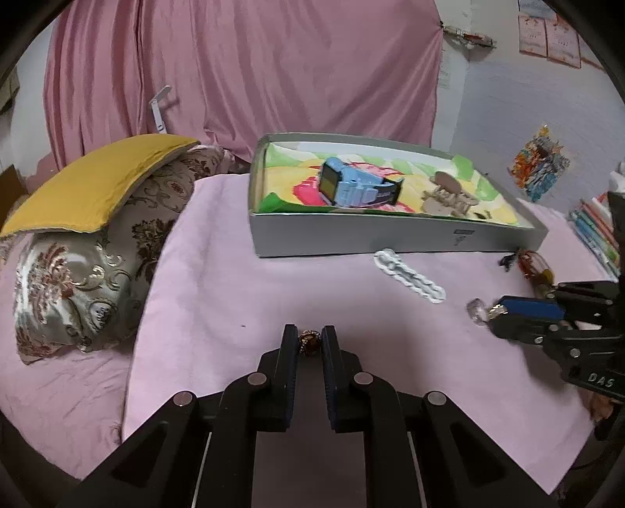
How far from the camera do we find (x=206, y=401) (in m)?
0.070

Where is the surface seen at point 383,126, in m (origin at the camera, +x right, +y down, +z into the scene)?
(0.419, -0.827, 1.132)

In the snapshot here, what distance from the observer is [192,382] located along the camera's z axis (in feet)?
0.339

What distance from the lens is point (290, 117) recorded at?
107.9cm

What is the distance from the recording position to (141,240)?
39.0 centimetres

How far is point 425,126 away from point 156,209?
1439 mm

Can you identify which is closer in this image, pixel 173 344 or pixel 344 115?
pixel 173 344

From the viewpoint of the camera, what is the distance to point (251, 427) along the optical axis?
61 mm

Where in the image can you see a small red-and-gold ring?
(309, 343)

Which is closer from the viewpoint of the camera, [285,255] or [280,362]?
[280,362]

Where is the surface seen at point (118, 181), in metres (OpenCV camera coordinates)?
(-0.345, -0.166, 0.312)

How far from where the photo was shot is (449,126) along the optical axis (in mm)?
1140

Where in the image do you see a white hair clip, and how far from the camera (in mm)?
(408, 276), 161 mm

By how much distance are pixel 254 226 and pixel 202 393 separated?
0.334 feet

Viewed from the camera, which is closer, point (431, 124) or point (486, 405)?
point (486, 405)

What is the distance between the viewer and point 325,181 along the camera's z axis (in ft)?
0.694

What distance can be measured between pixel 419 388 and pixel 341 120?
134.1 cm

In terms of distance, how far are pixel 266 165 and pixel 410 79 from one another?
4.206ft

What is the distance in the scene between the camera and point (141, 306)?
396 millimetres

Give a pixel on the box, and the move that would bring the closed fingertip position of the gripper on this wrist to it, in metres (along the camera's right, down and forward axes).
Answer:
[352,238], offset (0.030, -0.058, 0.031)
